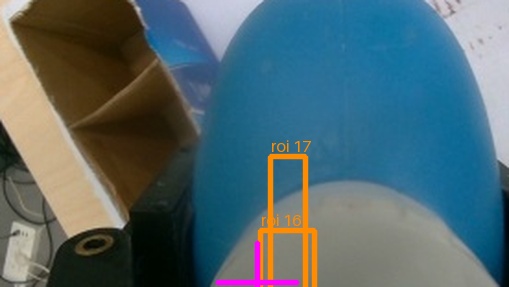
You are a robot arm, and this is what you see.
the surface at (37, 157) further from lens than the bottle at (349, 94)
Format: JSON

{"answer": true}

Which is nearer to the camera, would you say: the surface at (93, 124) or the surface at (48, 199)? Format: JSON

{"answer": "surface at (93, 124)"}

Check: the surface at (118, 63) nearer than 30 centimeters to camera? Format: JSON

{"answer": false}

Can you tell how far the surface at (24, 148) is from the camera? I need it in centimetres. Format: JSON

{"answer_cm": 56.9}

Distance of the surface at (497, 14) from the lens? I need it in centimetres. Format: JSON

{"answer_cm": 39.0}

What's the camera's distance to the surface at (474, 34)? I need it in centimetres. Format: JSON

{"answer_cm": 39.7}

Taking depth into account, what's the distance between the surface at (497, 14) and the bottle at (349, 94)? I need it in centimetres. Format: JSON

{"answer_cm": 41.0}

